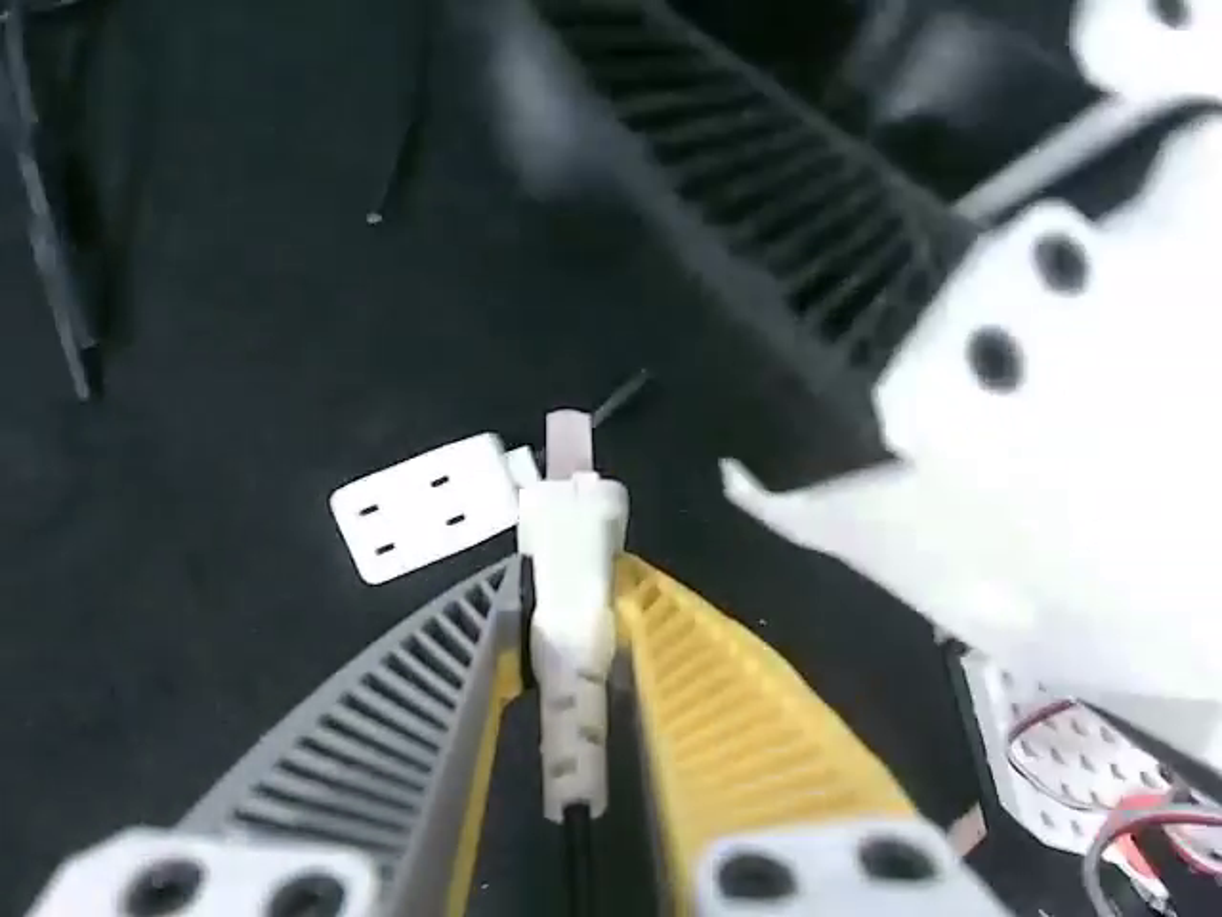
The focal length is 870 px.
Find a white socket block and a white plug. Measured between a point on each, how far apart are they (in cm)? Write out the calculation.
White socket block: at (421, 507), depth ≈ 25.5 cm
White plug: at (573, 543), depth ≈ 12.5 cm
Gap in the image plane ≈ 4.8 cm
Depth gap = 25.5 - 12.5 = 13.0 cm
Straight-line distance = √(gap in the image plane² + depth gap²) = √(4.8² + 13.0²) = 13.9 cm
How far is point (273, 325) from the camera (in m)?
0.28
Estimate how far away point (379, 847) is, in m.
0.08
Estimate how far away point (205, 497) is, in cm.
27.3
